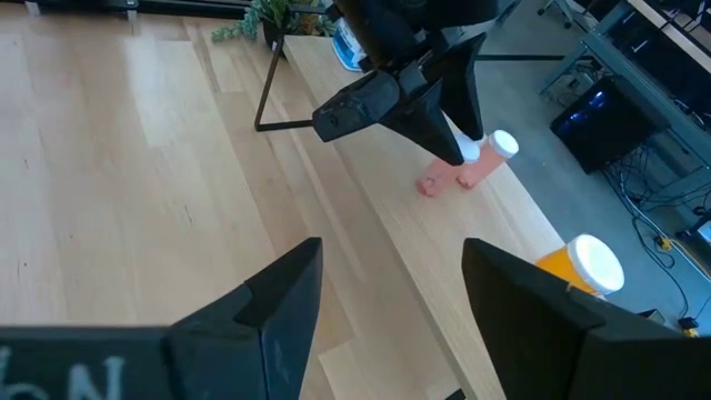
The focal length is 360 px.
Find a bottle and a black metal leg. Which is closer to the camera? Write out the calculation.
Bottle: pixel (500, 146), depth ~ 31.1 cm
Black metal leg: pixel (294, 123), depth ~ 52.0 cm
Comparison: 31.1 < 52.0
Closer: bottle
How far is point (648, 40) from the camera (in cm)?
247.6
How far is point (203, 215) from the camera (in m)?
0.39
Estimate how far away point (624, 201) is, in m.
2.62
